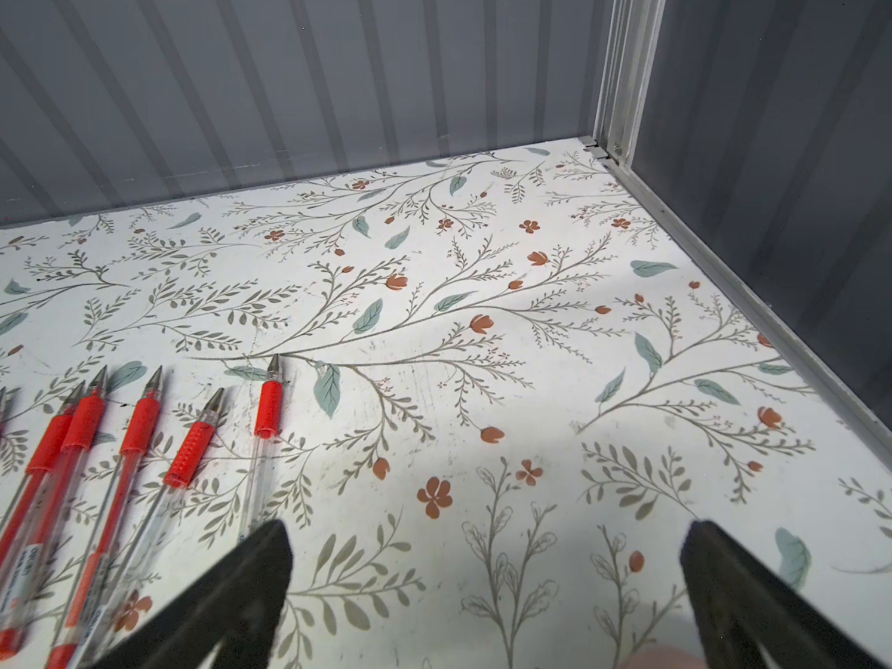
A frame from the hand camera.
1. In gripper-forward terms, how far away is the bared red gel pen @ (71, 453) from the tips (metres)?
Estimated 0.089 m.
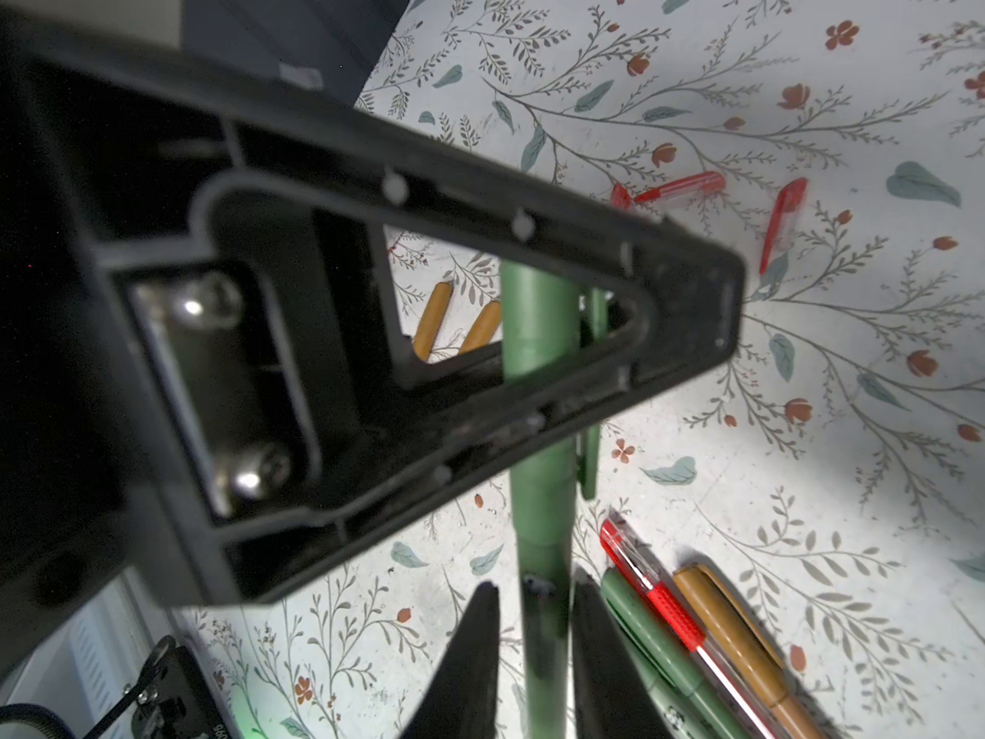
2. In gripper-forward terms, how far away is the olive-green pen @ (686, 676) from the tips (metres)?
Estimated 0.050 m.
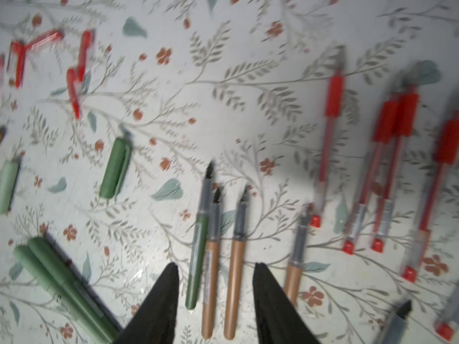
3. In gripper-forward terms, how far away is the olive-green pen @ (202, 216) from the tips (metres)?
Estimated 0.077 m.
